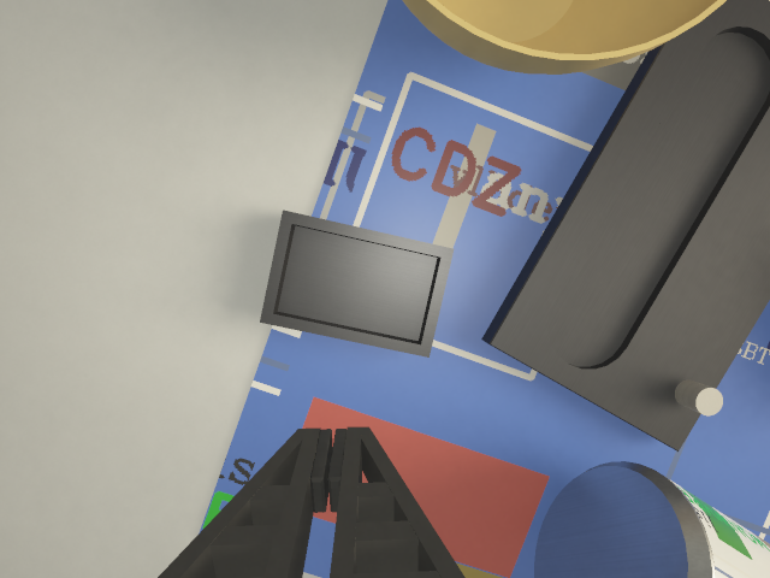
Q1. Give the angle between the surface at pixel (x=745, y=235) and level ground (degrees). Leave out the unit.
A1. 0

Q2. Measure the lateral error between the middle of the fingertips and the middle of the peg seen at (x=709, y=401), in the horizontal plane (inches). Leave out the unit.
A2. 6

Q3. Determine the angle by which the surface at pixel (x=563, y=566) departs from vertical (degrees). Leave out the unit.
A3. 0

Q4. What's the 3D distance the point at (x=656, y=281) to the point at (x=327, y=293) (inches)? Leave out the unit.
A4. 6

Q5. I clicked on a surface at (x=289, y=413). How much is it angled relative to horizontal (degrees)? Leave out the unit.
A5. 0

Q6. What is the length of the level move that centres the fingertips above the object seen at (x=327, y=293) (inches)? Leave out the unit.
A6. 1

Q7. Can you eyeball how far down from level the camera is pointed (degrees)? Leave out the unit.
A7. 85

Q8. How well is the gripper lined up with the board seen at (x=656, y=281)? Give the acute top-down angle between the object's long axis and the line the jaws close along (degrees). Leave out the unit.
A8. 59

